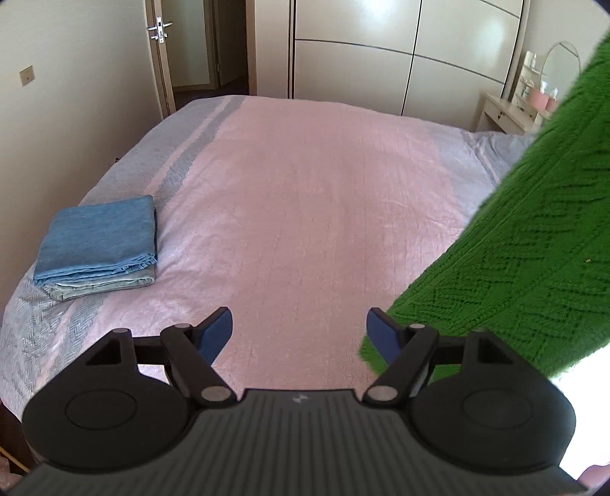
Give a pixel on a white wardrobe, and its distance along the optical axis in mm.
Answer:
(381, 57), 1690 mm

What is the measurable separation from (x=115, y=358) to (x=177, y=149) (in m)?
0.941

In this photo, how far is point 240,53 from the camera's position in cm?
308.5

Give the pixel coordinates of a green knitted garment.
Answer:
(534,248)

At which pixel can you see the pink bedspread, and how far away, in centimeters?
(305,198), 75.3 centimeters

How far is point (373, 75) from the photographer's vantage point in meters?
1.805

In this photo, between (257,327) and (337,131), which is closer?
(257,327)

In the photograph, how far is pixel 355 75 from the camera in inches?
71.87

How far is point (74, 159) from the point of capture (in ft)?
4.270

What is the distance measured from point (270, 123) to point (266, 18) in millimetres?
1227

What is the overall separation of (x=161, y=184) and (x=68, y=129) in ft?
3.934

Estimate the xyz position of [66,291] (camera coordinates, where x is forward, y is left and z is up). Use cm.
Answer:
(45.8, 51.1, -10.8)

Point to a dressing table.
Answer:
[511, 111]

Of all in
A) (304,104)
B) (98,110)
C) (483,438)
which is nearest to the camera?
(483,438)

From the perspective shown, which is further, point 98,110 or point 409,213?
point 98,110

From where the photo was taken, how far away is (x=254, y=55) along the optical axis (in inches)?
69.56

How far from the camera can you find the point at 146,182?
74.9cm

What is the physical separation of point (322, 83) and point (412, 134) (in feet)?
3.880

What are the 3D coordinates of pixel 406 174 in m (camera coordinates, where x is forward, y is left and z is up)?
(0.851, -0.344, 0.216)

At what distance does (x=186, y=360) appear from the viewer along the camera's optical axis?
2.90 inches

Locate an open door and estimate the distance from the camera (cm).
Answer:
[160, 57], 128.9 cm

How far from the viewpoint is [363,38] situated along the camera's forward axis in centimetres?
160.2
